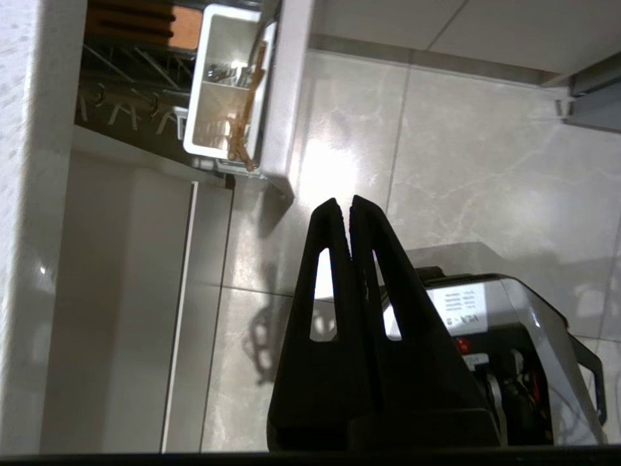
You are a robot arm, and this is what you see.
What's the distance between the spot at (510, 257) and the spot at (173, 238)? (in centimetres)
88.5

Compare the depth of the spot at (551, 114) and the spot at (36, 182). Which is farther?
spot at (551, 114)

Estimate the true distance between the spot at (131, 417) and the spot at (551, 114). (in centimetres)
111.2

